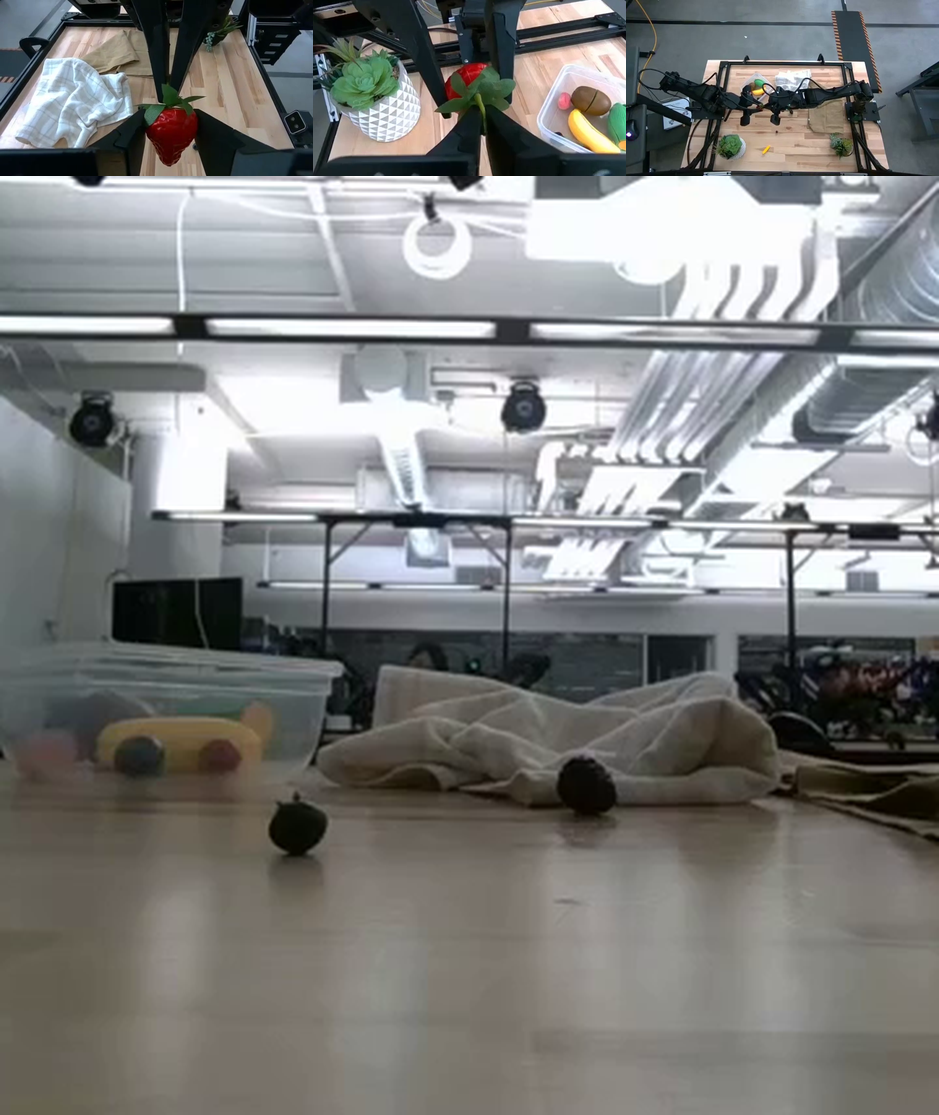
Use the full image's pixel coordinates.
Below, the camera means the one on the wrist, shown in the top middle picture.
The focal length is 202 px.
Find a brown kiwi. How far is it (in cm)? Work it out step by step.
Pixel: (590, 98)
Opposite edges: (588, 114), (593, 87)
Apparent size = √((593 - 588)² + (114 - 87)²) = 27 px
Actual size ≈ 5.1 cm
Depth = focal length × actual size / apparent size = 202 × 5.1 / 27 = 38.2 cm
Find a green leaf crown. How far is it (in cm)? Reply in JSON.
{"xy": [481, 91], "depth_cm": 11.0}
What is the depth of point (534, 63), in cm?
49.5
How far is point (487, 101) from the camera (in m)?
0.113
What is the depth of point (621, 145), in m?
0.320
